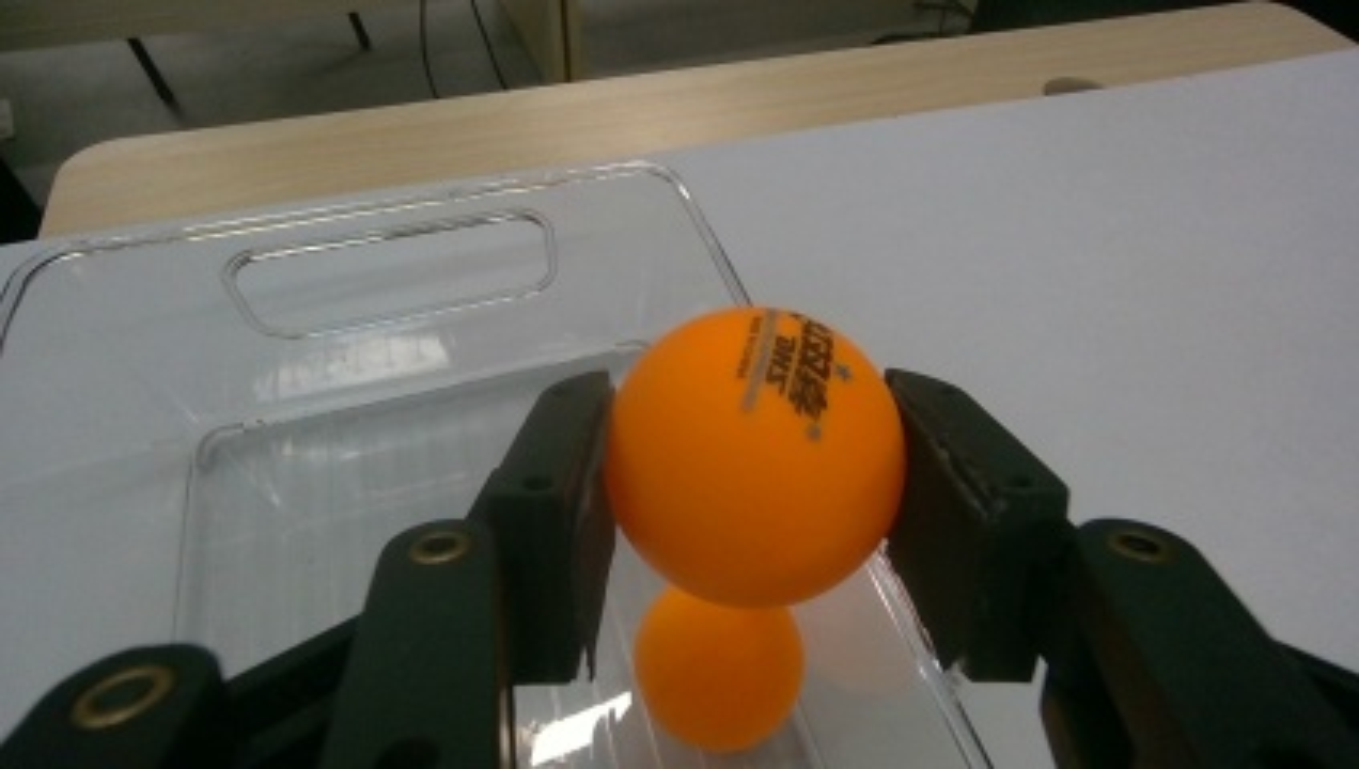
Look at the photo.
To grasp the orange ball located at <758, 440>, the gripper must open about 1.4 in.
